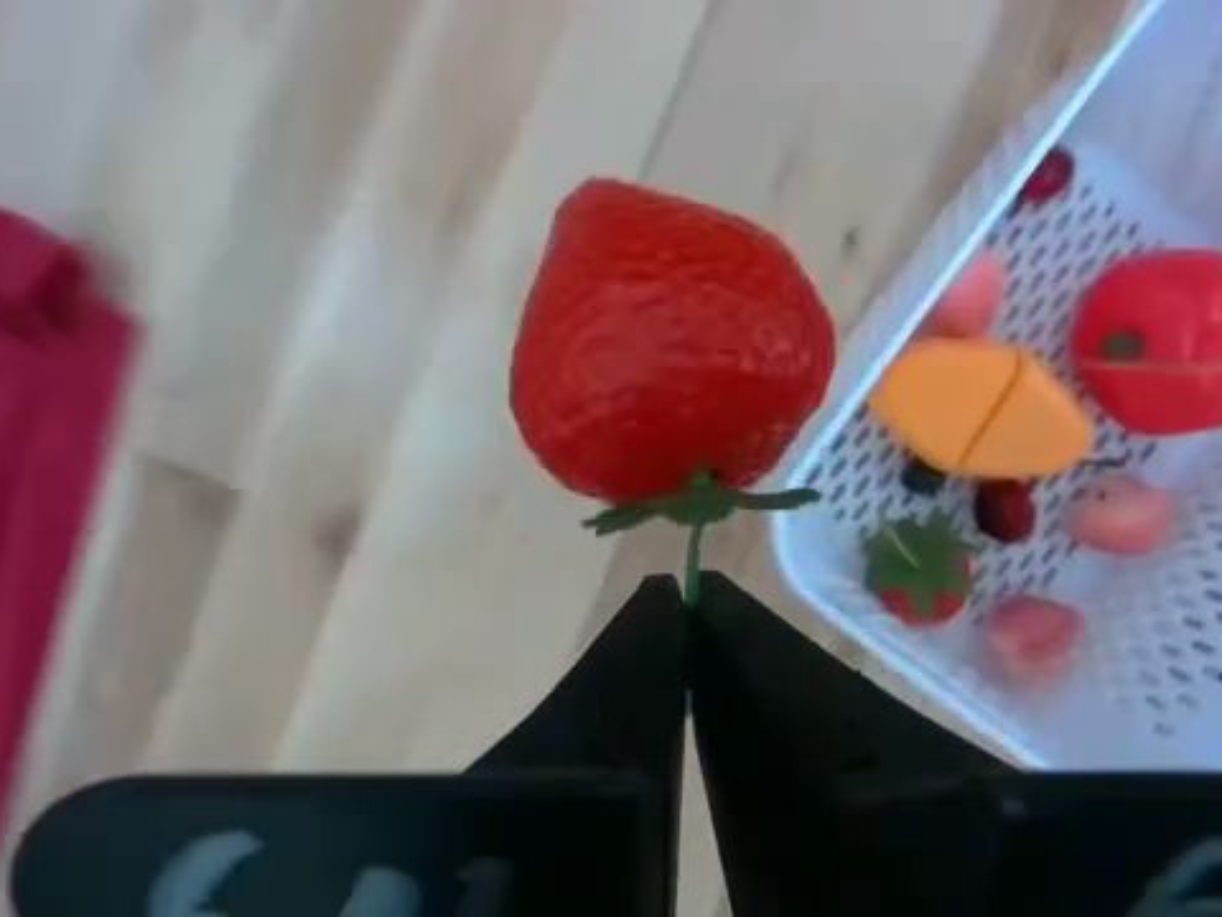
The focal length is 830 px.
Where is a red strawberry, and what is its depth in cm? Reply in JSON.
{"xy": [670, 345], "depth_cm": 8.8}
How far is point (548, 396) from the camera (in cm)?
9.4
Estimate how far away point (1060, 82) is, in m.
0.29
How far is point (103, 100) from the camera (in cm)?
27.9
